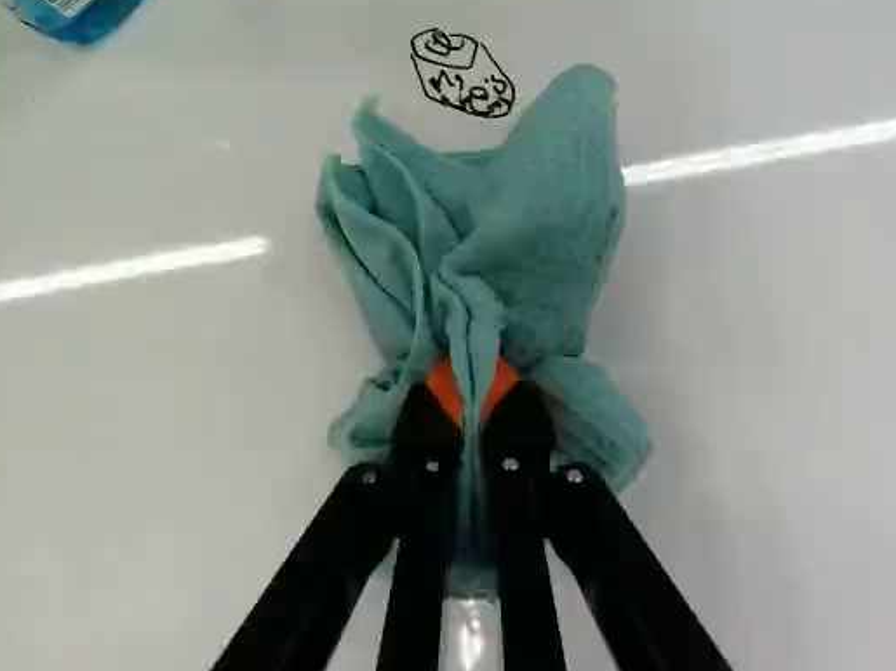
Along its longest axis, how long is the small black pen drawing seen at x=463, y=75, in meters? 0.069
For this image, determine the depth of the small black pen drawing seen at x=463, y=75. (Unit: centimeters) 24.7
